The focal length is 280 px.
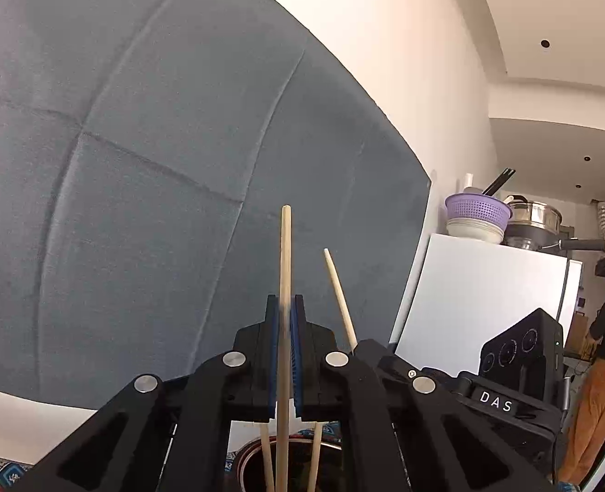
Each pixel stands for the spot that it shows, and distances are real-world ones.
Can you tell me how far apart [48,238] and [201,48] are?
0.865 feet

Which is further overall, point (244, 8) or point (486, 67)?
point (486, 67)

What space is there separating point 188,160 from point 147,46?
0.14 m

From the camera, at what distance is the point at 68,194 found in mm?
192

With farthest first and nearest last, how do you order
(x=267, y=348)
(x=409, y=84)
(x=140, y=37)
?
(x=409, y=84), (x=140, y=37), (x=267, y=348)

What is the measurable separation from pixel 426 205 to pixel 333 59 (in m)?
0.53

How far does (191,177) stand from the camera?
0.28m

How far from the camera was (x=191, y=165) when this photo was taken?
0.28 meters

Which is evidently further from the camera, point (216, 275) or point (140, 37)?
point (216, 275)

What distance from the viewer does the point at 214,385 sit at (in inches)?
2.63

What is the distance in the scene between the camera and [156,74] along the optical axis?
22.8 cm

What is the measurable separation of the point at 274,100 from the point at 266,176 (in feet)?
0.35

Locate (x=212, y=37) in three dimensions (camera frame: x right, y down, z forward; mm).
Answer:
(-104, -249, 258)

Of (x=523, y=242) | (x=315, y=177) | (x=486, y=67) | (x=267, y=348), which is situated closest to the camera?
(x=267, y=348)

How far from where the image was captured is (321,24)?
1.220ft

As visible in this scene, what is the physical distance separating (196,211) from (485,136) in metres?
1.90

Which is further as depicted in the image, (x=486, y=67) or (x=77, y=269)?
(x=486, y=67)

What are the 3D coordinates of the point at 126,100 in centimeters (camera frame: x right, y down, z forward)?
(-17.2, -14.4, 21.3)

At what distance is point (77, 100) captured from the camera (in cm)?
17.6

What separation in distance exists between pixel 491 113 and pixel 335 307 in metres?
2.05

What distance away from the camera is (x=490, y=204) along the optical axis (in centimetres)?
69.1

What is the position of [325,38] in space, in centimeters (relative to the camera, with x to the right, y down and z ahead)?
(4.5, -34.7, 38.5)

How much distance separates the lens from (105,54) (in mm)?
182
